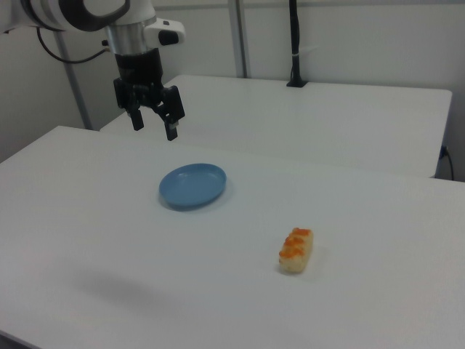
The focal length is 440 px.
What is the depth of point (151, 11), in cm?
72.2
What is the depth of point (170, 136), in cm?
81.7
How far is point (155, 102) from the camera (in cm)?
79.2
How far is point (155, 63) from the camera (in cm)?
75.9
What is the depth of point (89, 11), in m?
0.619
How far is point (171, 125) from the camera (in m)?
0.802
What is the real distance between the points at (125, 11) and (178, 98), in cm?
16.9
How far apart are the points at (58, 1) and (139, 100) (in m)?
0.244
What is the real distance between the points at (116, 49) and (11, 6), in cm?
16.2
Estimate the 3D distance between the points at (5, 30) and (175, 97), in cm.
27.7
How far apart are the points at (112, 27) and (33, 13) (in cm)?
11.6
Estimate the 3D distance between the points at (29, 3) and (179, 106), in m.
0.278
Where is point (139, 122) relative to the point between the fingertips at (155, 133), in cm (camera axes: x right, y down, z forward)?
-3.6, -2.3, 1.6
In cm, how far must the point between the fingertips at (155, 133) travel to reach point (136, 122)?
4.7
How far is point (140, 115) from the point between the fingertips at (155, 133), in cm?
5.1
